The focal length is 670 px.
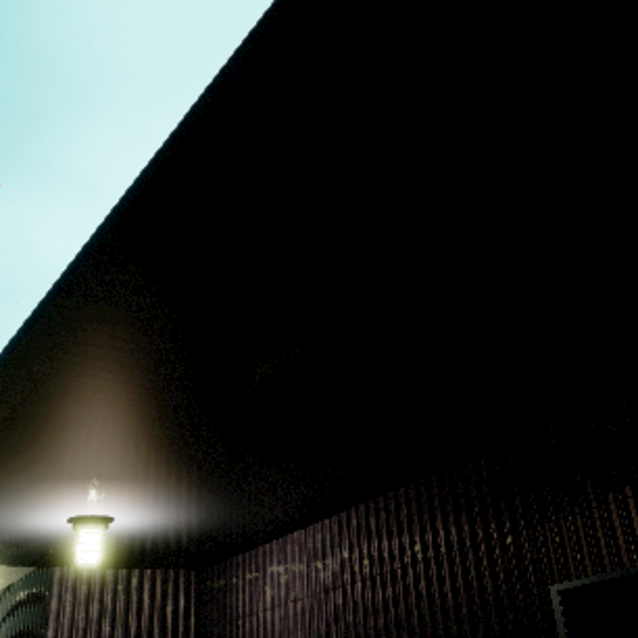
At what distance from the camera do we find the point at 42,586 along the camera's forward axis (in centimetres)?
895

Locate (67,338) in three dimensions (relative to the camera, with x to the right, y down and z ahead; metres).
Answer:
(-1.33, 0.15, 3.99)

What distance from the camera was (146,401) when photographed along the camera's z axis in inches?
187

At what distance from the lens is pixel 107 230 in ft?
10.6

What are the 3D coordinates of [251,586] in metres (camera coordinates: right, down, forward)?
(-0.84, 3.57, 8.76)

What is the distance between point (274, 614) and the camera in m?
8.18

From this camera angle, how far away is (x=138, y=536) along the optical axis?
7.87m

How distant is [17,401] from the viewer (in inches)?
183

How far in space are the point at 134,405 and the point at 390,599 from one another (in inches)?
139

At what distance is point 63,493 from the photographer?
6.31 metres

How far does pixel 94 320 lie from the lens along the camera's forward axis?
3831 mm

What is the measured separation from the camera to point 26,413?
4.81m

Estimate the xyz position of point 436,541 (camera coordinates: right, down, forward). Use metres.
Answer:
(1.18, 2.23, 6.33)
